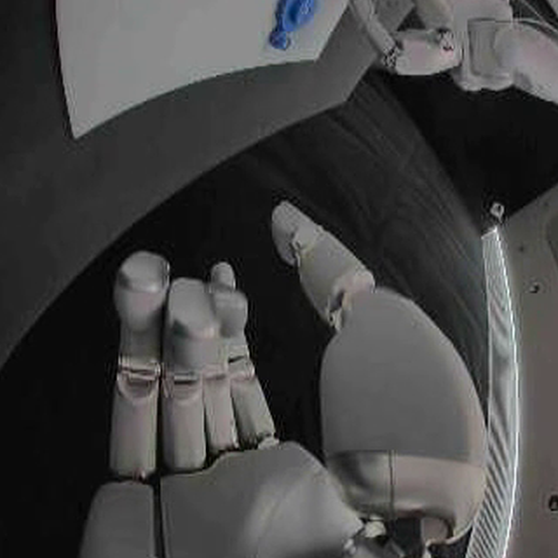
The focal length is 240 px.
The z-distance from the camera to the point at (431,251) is 135.1 cm.
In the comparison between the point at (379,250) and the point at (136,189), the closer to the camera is the point at (136,189).
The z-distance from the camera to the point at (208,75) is 21.8 cm.
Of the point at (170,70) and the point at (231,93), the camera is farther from the point at (231,93).
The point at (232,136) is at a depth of 37.5 cm.
